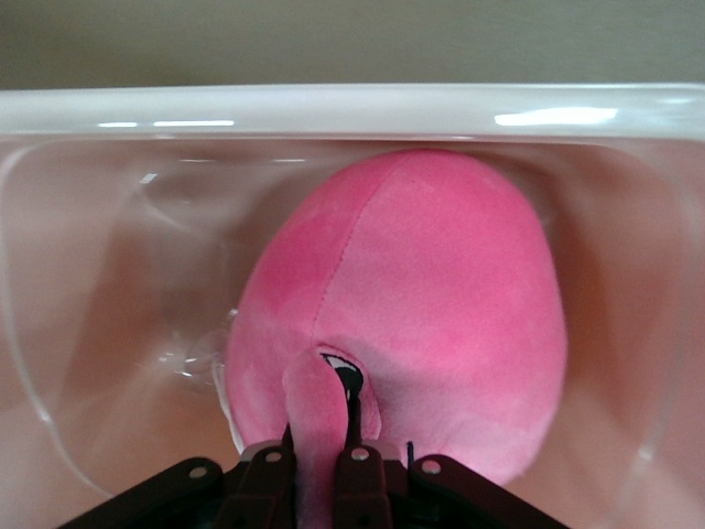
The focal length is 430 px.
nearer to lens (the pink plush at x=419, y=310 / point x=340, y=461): Point x=340, y=461
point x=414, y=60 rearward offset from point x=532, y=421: 2.7 in
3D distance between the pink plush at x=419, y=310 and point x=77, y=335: 8.1 in
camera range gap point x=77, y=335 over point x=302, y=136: 4.8 in
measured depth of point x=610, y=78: 8.9 in
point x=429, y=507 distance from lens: 4.1 in
